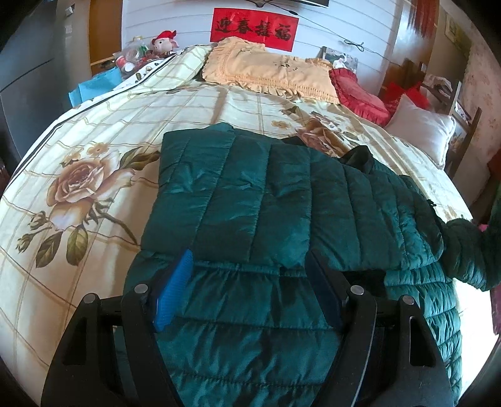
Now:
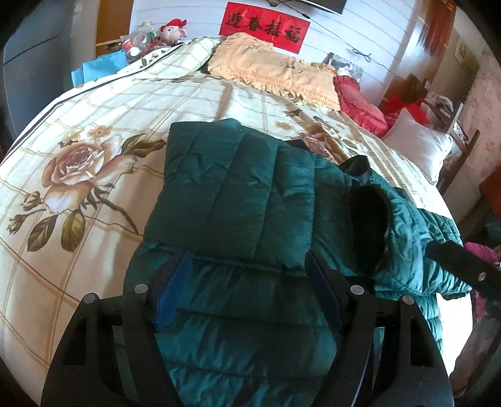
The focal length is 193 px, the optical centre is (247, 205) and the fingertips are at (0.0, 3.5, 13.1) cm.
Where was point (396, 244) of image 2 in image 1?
[403, 235]
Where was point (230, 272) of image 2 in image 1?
[225, 276]
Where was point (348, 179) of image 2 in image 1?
[347, 171]
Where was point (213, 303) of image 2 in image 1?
[208, 309]
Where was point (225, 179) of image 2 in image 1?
[217, 184]
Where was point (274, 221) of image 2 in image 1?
[268, 221]
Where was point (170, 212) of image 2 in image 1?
[163, 221]
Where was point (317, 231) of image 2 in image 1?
[315, 226]
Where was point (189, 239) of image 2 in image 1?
[182, 246]
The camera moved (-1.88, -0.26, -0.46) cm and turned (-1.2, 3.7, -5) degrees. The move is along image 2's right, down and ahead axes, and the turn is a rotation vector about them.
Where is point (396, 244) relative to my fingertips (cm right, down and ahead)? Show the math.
Same point in image 1: (403, 235)
Lens distortion: too large to triangulate
Depth by eye: about 14.8 cm
Right of the camera: about 15.1 cm
Down from the camera: about 3.9 cm
From the fingertips = (right, down, depth) - fingertips = (15.1, 3.9, 14.8) - (0.0, 3.5, 13.1) = (15.1, 0.4, 1.7) cm
Between the fingers? no
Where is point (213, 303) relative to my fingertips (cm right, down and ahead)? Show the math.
Same point in image 1: (208, 309)
Lens distortion: large, but it has little effect on this depth
Corrected for the turn = (208, 309) rotated by (1.2, -3.7, 5) degrees = (186, 301)
Disparity in x = 186 - 213 = -27 px
Pixels from centre = 186 - 247 = -61 px
Depth = (focal length * move right - pixels from centre * move ahead) / disparity = (193 * (-1.88) - (-61) * (-0.46)) / (-27) = (-362.84 - 28.06) / (-27) = -390.9 / (-27) = 14.5 cm
Right of the camera: about -2.8 cm
Down from the camera: about 8.2 cm
From the fingertips = (right, down, depth) - fingertips = (-2.8, 8.2, 14.5) - (0.0, 3.5, 13.1) = (-2.8, 4.7, 1.4) cm
Between the fingers? no
